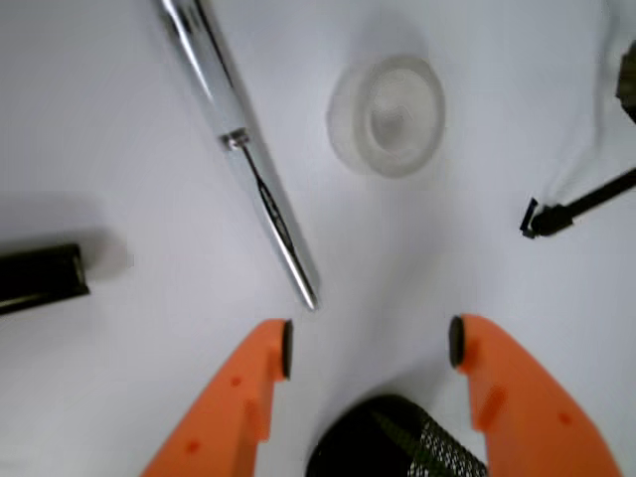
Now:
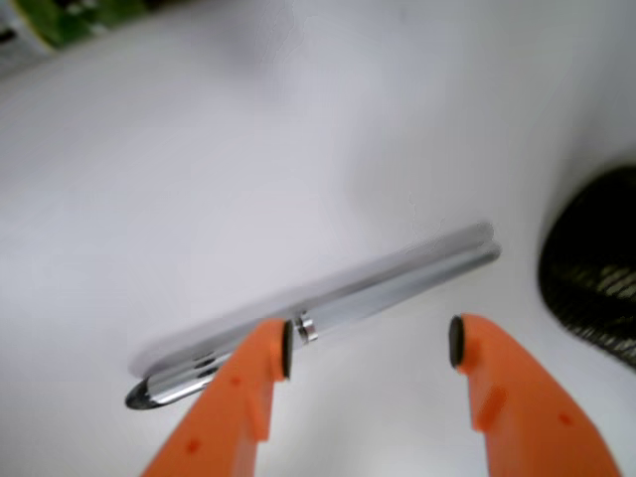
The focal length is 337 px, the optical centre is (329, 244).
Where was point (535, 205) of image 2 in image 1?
[308, 431]
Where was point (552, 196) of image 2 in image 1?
[321, 424]
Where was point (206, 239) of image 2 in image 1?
out of view
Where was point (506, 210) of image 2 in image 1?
[284, 435]
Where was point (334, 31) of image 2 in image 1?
[151, 323]
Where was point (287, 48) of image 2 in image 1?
[105, 335]
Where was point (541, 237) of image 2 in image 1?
[311, 453]
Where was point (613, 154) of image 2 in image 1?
[370, 394]
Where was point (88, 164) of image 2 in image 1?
out of view
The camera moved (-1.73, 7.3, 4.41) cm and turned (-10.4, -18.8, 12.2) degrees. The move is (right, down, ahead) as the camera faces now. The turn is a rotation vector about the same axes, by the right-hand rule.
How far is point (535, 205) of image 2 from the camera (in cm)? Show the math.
Same point in image 1: (308, 431)
Lens distortion: small
Without the rotation = (308, 431) rotated by (10.4, 18.8, -12.2) degrees = (451, 353)
Parallax in y = 353 − 205 = 148 px
Pixels from centre = 353 − 244 = 109 px
Depth = (focal length × move down − pixels from centre × move ahead) / parallax = (337 × 7.3 − 109 × 4.41) / 148 = (2460.1 − 480.69) / 148 = 1979.41 / 148 = 13.4 cm
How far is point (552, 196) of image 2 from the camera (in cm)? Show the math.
Same point in image 1: (321, 424)
Lens distortion: small
Without the rotation = (321, 424) rotated by (10.4, 18.8, -12.2) degrees = (463, 346)
Parallax in y = 346 − 196 = 150 px
Pixels from centre = 346 − 244 = 102 px
Depth = (focal length × move down − pixels from centre × move ahead) / parallax = (337 × 7.3 − 102 × 4.41) / 150 = (2460.1 − 449.82) / 150 = 2010.28 / 150 = 13.4 cm
